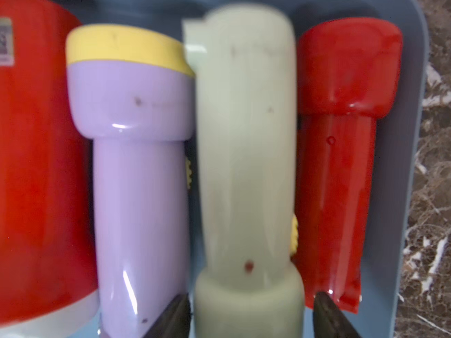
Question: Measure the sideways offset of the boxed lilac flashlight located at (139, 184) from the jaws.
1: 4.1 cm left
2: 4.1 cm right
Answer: 1

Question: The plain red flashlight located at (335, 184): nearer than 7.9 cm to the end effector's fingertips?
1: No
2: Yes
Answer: 2

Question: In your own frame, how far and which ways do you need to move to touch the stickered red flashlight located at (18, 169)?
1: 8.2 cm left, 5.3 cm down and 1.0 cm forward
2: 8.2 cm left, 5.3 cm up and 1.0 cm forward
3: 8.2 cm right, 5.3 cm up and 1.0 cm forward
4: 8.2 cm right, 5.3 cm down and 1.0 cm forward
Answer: 2

